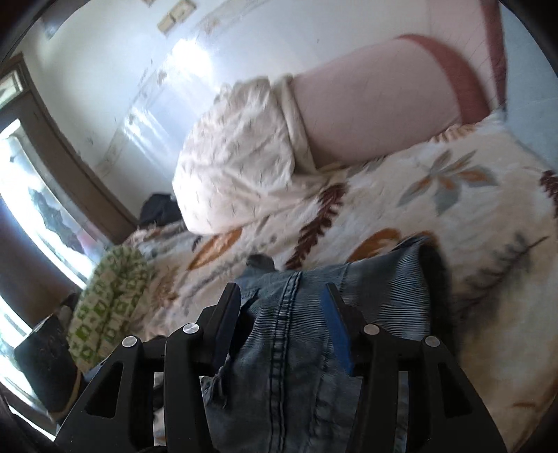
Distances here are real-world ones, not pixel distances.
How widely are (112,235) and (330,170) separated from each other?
1.271 meters

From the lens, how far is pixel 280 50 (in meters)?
0.490

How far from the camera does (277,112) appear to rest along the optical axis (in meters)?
0.398

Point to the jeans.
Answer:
(349,296)

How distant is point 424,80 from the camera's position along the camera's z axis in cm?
26.1

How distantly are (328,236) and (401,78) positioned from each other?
34.9 centimetres

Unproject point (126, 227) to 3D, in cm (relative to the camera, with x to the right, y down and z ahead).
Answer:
(-95.3, -3.6, 111.0)

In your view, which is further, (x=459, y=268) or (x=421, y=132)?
(x=421, y=132)

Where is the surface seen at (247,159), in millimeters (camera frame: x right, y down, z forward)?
(-59, -145, 401)

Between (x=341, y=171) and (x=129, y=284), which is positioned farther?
(x=129, y=284)

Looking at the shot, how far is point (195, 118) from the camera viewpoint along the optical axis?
28.38 inches

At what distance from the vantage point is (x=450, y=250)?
17.5 cm

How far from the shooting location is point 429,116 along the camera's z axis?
0.961 feet

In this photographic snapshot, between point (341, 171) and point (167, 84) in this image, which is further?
point (167, 84)

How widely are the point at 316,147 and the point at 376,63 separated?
23.8cm

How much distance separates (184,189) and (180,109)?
0.447 meters

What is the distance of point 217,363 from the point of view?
0.067m

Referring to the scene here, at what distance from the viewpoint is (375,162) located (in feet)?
1.212
